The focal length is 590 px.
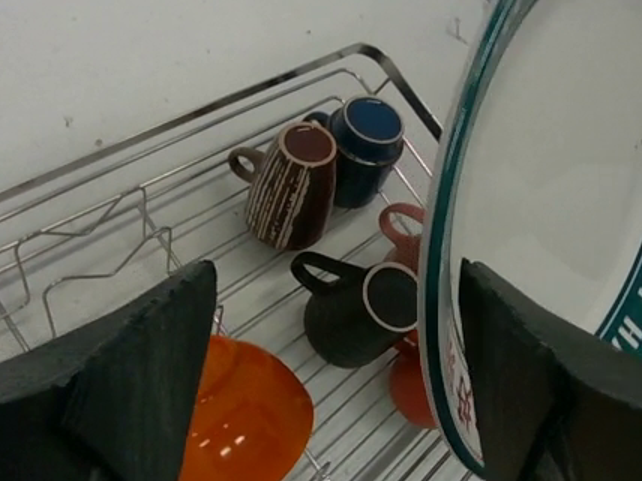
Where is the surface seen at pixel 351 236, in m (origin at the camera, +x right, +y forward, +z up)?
(0.028, 0.522, 0.004)

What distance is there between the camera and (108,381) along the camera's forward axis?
0.306 ft

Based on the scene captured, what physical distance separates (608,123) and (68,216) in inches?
14.57

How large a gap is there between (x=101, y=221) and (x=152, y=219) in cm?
3.6

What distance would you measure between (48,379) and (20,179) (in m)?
0.400

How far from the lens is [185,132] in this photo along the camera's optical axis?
494 mm

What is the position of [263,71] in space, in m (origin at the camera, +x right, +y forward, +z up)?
(-0.054, 0.551, 0.161)

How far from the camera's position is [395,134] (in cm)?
44.3

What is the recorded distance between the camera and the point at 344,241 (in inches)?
20.32

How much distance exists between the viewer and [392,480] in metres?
0.458

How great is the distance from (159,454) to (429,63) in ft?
1.978

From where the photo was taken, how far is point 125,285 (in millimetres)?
433

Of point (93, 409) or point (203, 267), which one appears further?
point (203, 267)

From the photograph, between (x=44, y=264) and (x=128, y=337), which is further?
(x=44, y=264)

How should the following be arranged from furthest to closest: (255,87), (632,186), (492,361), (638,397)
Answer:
(255,87) → (632,186) → (492,361) → (638,397)

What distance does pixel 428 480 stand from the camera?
470mm

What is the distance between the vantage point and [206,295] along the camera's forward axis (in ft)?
0.484

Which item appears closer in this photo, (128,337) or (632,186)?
(128,337)

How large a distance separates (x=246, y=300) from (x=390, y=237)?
0.128 m

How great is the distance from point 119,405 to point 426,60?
0.614 metres

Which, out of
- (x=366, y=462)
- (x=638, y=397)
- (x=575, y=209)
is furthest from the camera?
(x=366, y=462)

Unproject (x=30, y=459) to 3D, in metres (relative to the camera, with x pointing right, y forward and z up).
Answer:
(-0.034, 0.073, -0.026)

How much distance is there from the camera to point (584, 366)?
79 mm
